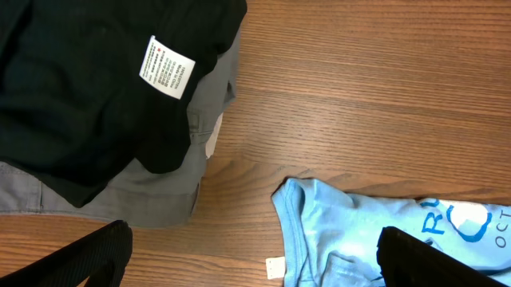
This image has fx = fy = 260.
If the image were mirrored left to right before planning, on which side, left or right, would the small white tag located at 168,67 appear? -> right
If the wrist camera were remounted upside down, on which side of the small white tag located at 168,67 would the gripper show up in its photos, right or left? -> left
